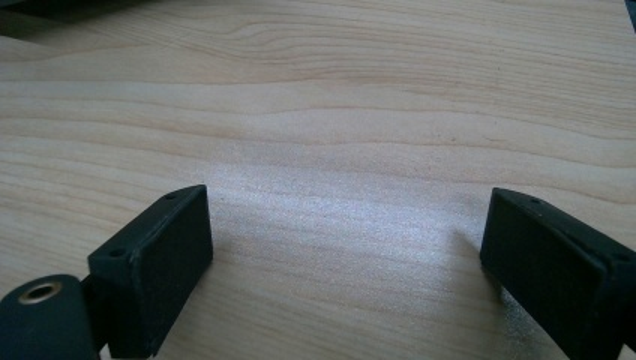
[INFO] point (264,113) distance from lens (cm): 12.7
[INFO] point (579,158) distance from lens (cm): 11.8
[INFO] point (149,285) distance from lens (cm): 6.2
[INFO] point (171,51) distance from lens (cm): 14.3
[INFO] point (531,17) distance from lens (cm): 15.4
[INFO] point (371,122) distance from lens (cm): 12.5
